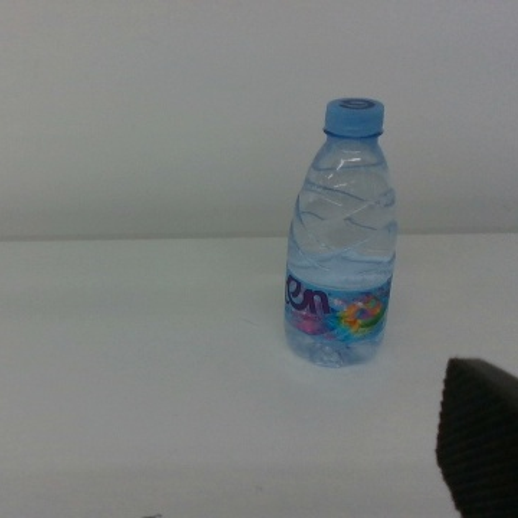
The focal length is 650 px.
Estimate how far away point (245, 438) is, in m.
0.375
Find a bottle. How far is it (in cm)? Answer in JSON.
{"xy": [343, 238], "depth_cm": 37.4}
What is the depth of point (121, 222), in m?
0.662
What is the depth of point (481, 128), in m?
0.620
